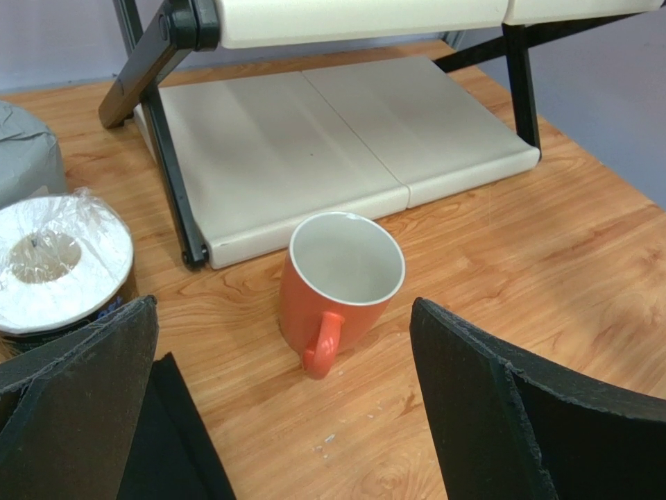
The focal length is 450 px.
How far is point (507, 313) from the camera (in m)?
0.437
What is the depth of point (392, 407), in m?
0.356
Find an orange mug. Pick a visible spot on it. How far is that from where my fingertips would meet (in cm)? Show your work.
Where the fingertips would meet: pixel (283, 311), depth ≈ 14.9 cm
Orange mug: pixel (345, 262), depth ≈ 35.3 cm
Forward = object depth - fingertip depth = 35.3 - 14.9 = 20.4 cm
Right of the fingertips ≈ 4.8 cm
Down from the fingertips ≈ -1.2 cm
Distance = √(forward² + right² + down²) = √(20.4² + 4.8² + (-1.2)²) = 21.0 cm
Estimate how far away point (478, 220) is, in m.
0.517
